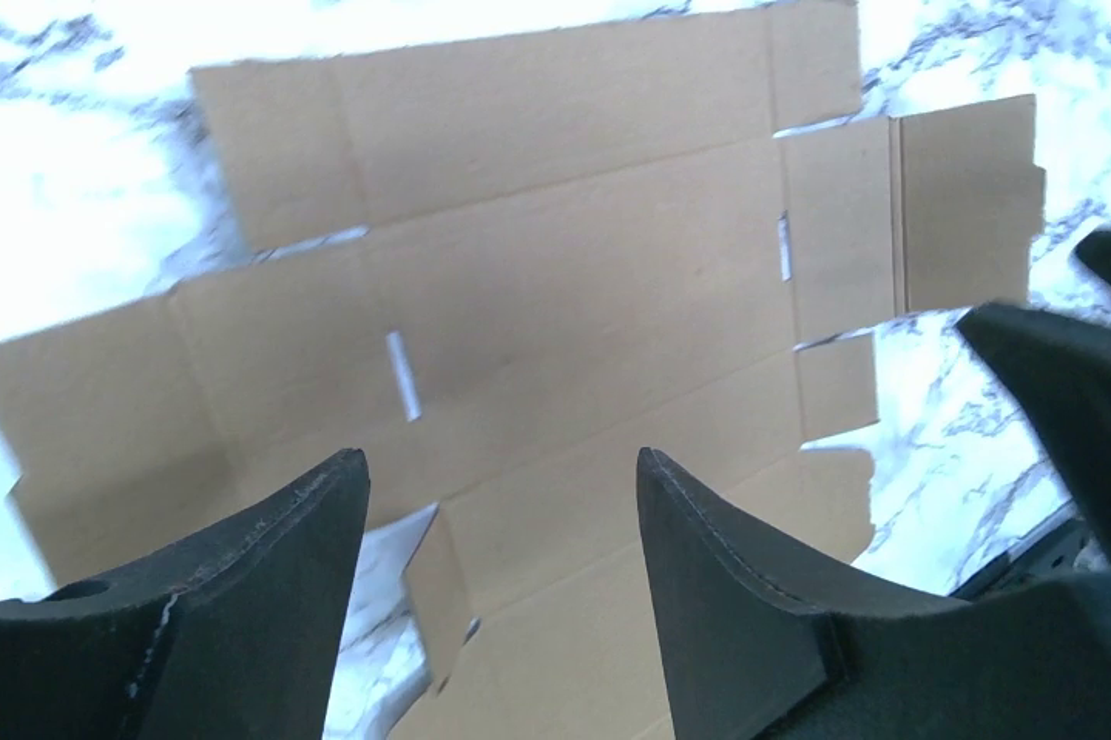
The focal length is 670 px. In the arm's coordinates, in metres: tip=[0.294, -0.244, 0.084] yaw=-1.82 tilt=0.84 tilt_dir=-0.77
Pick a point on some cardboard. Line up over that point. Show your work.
Cardboard: at (568, 181)
Spot straight below the gripper: (394, 404)
Error right in the image ≈ 0.063 m
Error up in the image ≈ 0.072 m
Image right, in the arm's axes = (cos(yaw), sin(yaw)) = (cos(-1.82), sin(-1.82)) = (-0.247, -0.969)
Image up, in the arm's axes = (-sin(yaw), cos(yaw)) = (0.969, -0.247)
Move = error right · image right + error up · image up = 0.063 · (-0.247, -0.969) + 0.072 · (0.969, -0.247) = (0.054, -0.079) m
Target = tip + move = (0.294, -0.244) + (0.054, -0.079) = (0.348, -0.323) m
Distance to move = √(0.054² + (-0.079)²) = 0.096 m
Lined up to begin with (within 0.02 m)? 0.096 ≥ 0.02, so no
